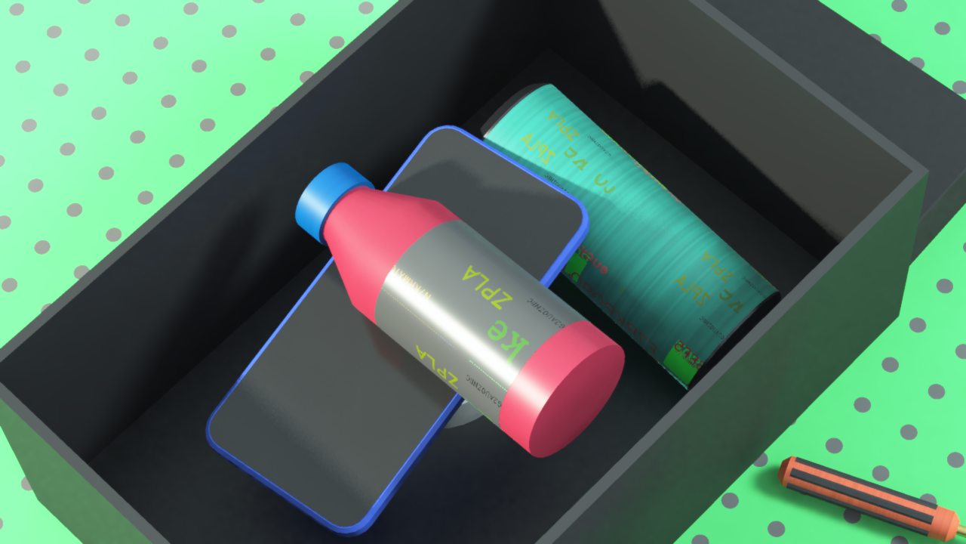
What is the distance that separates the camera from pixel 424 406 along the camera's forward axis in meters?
0.994

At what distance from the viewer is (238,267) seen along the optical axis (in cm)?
105.5

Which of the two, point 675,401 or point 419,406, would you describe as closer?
point 419,406

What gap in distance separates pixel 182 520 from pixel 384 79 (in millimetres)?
194

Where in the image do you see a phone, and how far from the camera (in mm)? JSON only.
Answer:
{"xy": [354, 381], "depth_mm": 1002}

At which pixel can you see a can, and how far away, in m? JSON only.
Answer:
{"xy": [635, 239], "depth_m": 1.023}

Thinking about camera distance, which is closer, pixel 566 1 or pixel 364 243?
pixel 364 243

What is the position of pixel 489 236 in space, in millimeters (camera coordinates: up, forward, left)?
(14, 1017, -2)

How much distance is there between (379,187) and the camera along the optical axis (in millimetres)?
1108

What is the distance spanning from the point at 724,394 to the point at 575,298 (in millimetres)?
144

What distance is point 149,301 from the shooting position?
3.331 feet

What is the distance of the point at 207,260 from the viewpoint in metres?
1.031

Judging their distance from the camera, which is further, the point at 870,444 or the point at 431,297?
the point at 870,444

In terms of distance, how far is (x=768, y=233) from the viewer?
3.608ft

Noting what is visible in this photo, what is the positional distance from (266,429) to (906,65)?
1.023ft

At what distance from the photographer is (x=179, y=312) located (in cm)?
104.1

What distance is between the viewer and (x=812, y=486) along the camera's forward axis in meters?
1.037

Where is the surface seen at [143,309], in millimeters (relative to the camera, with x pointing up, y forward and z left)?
(-14, 1015, 132)

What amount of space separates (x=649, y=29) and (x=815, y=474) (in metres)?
0.191
